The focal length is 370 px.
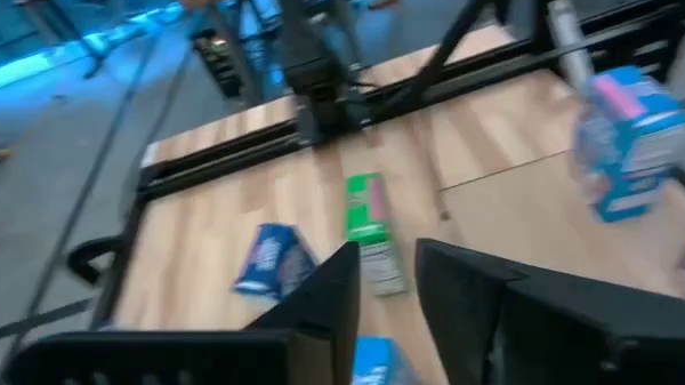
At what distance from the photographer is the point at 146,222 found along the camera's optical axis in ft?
2.099

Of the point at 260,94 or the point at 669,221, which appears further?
the point at 260,94

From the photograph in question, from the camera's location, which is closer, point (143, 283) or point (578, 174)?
point (578, 174)

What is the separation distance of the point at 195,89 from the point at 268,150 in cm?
251.5

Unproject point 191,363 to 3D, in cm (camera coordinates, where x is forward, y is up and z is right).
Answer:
(3.7, -1.7, -1.5)

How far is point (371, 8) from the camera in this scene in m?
2.858

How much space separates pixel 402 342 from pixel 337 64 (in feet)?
1.302

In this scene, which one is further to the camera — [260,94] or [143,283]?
[260,94]

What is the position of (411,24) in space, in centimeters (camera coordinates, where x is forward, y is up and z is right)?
(250.6, 114.6, 47.2)

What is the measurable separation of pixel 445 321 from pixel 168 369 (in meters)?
0.057

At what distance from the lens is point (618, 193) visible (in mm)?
315

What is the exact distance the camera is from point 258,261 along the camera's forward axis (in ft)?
1.120

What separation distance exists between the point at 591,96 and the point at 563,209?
0.402ft

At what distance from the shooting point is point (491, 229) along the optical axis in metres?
0.389

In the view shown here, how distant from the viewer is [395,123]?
0.627 meters

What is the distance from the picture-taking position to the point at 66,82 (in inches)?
147.69

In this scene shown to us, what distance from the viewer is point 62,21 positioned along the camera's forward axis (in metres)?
3.424
